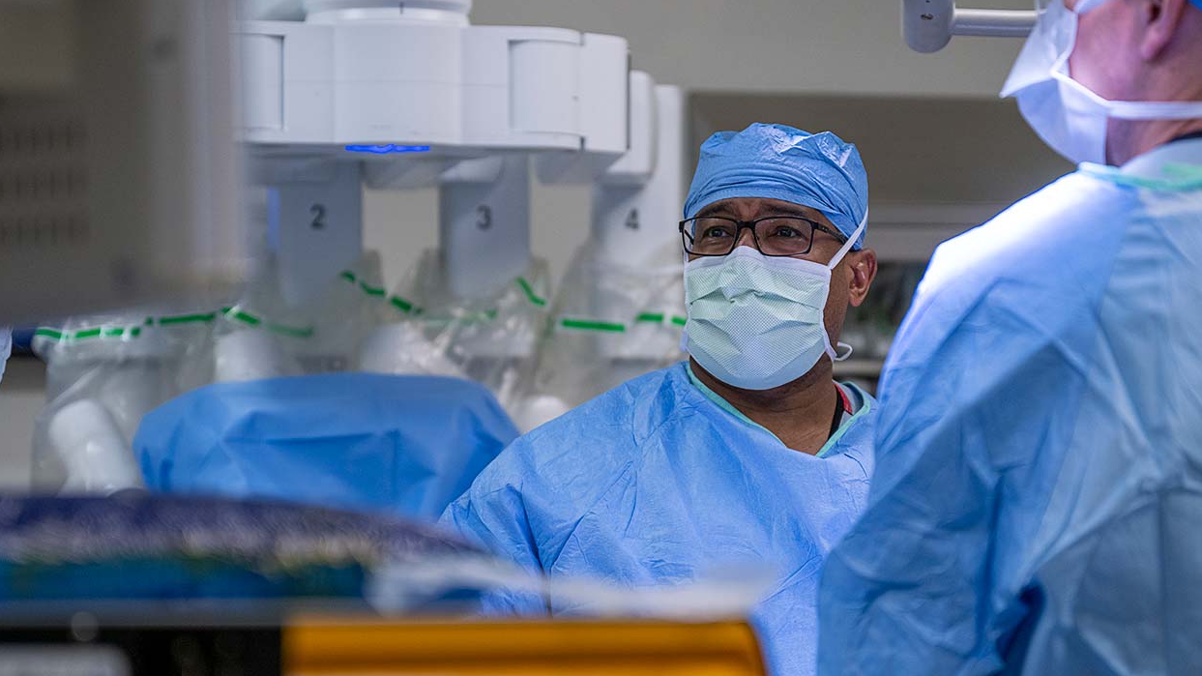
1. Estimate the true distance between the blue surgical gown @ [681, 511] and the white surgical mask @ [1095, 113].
0.71 m
